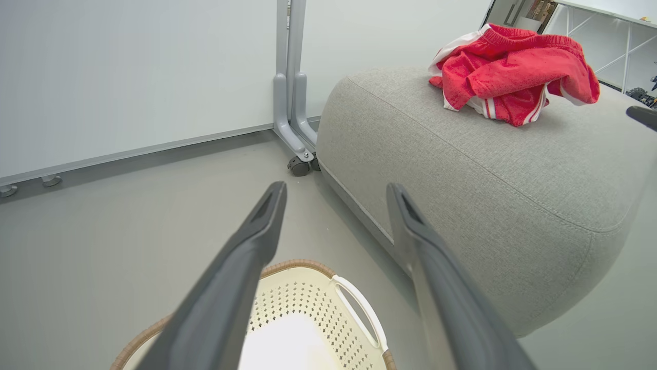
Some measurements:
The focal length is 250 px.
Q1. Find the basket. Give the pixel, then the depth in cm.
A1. [313, 309], 43.0 cm

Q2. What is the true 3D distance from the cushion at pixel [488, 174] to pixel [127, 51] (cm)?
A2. 69.7 cm.

